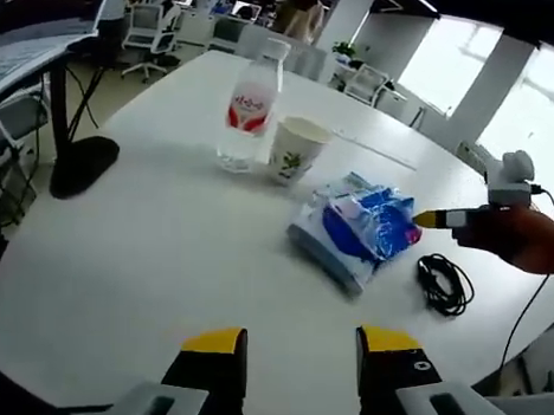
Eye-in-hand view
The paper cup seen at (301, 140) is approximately 0.059m in width.
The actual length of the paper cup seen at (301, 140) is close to 0.092m.
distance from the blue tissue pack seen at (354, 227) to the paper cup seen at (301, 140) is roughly 0.120m
